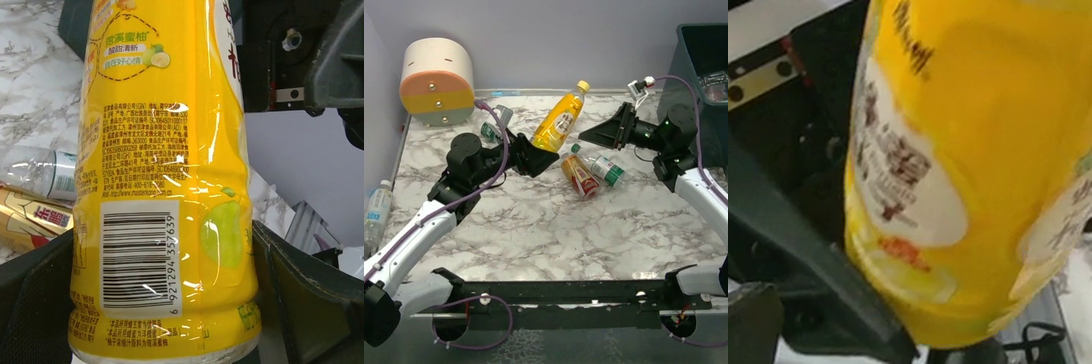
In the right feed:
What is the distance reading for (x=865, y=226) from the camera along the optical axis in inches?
7.20

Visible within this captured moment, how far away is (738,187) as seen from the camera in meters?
0.24

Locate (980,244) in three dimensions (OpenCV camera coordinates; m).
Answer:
(0.016, 0.013, 0.155)

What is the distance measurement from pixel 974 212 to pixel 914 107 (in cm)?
2.7

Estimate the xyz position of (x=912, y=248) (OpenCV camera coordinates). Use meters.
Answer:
(0.001, 0.015, 0.169)

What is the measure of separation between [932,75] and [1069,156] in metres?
0.03

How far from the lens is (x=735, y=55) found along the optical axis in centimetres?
27.8

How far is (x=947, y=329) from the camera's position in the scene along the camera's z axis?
0.21 meters

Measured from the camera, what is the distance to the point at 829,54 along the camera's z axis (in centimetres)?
27.8

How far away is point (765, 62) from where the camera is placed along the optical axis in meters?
0.28

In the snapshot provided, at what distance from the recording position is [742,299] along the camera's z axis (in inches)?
5.31

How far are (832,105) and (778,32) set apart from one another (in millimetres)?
35

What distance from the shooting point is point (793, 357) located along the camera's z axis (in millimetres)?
585

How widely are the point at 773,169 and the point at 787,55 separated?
0.04 metres

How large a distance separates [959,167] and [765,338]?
0.05 metres

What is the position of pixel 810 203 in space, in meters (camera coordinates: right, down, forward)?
(-0.036, 0.008, 0.277)

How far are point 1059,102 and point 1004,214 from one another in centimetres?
3.5

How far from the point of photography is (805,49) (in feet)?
0.91
